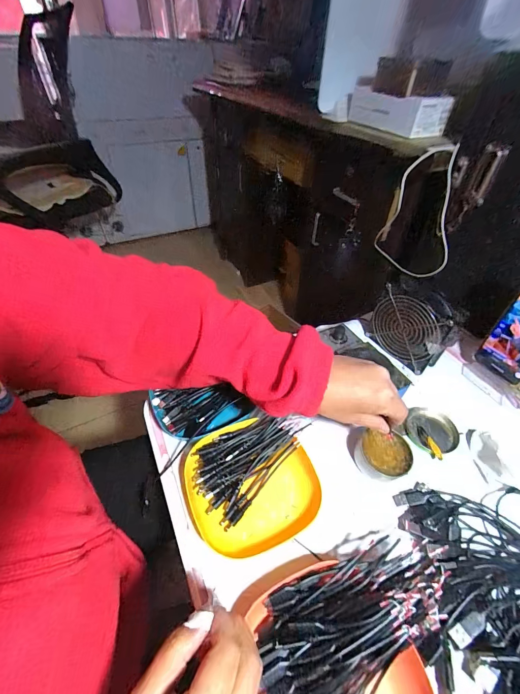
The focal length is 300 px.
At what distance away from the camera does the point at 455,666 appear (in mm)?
262

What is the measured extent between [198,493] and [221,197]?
4.470ft

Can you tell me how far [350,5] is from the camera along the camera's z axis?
2.003 ft

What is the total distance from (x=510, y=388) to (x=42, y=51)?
1807 millimetres

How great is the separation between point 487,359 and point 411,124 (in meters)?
0.431

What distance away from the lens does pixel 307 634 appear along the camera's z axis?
25.2cm

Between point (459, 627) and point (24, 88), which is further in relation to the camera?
point (24, 88)

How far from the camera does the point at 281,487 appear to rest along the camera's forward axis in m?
0.352

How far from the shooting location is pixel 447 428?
41.2cm

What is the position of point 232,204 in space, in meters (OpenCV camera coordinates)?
(-0.125, -0.642, 1.364)

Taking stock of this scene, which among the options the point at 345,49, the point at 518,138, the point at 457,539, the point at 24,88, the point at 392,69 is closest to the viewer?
the point at 457,539

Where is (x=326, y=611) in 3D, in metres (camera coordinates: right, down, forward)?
(0.057, 0.229, 0.261)

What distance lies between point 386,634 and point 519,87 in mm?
673

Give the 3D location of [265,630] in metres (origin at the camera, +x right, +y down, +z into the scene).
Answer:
(0.005, 0.244, 0.260)

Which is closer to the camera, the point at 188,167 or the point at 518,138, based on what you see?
the point at 518,138

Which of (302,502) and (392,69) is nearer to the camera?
(302,502)

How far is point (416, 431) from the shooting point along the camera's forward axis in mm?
414

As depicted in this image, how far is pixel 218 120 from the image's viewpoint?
119.7 cm

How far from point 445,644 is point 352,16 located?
102.5cm

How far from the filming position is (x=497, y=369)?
469 mm

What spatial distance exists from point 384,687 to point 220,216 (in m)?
1.540

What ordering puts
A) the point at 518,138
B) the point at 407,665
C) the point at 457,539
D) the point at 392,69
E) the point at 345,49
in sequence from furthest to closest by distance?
the point at 345,49 → the point at 392,69 → the point at 518,138 → the point at 457,539 → the point at 407,665

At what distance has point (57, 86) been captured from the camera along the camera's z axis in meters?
1.210
